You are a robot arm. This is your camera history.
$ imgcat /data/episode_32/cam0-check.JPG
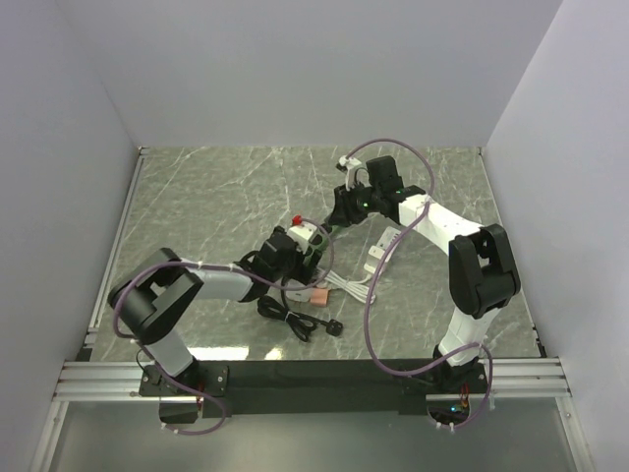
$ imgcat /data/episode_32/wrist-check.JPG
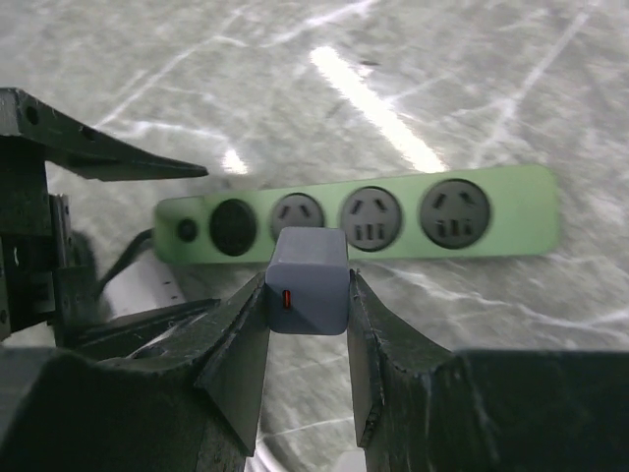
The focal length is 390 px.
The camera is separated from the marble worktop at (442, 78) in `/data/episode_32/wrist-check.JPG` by 23.1 centimetres.
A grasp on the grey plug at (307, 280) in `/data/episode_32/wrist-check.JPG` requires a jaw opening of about 2.8 centimetres.
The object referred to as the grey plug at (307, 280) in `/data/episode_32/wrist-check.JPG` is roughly 4.0 centimetres long.
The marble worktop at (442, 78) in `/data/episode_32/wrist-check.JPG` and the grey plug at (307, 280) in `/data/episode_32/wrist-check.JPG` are 16.8 centimetres apart.
